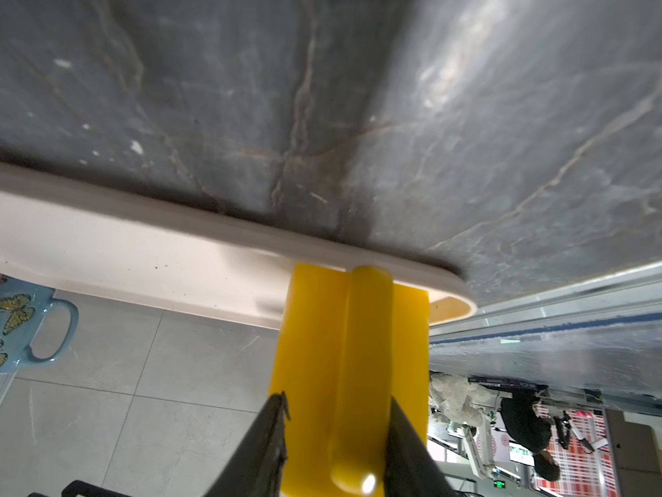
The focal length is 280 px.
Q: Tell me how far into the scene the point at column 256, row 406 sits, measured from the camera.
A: ~28.8 inches
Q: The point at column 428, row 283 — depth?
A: ~5.0 inches
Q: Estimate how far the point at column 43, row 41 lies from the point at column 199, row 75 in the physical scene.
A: ~1.3 inches
